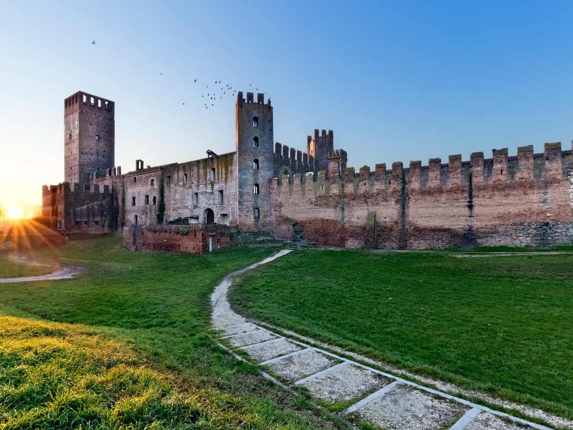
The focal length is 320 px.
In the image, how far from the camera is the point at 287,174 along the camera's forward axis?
2974 centimetres

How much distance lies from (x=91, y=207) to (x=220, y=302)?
3459cm

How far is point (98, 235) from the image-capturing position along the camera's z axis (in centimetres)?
3718

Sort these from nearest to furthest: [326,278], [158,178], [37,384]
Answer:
[37,384], [326,278], [158,178]

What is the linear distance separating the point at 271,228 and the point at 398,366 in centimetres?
2263

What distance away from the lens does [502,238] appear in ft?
63.4

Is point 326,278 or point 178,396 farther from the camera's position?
point 326,278

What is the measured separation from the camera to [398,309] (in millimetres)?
9408

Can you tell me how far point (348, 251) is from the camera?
2108 cm

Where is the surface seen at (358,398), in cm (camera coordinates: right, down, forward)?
(102, 260, 456)

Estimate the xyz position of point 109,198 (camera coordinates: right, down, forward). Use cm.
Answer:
(-2274, -210, 3998)

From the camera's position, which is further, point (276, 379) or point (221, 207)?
point (221, 207)

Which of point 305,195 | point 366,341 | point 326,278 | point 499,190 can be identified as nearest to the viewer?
point 366,341

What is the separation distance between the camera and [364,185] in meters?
23.8

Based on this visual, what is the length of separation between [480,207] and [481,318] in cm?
1347

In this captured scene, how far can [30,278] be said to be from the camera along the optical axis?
16.2 m

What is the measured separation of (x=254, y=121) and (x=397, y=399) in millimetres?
26666

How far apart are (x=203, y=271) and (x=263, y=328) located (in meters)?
10.0

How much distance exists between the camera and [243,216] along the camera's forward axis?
28214mm

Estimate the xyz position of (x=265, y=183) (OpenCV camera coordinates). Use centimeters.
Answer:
(-197, -287, 2859)

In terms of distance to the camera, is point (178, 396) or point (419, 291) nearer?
point (178, 396)

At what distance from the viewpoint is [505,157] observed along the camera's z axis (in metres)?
19.4

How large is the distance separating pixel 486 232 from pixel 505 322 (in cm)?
1334
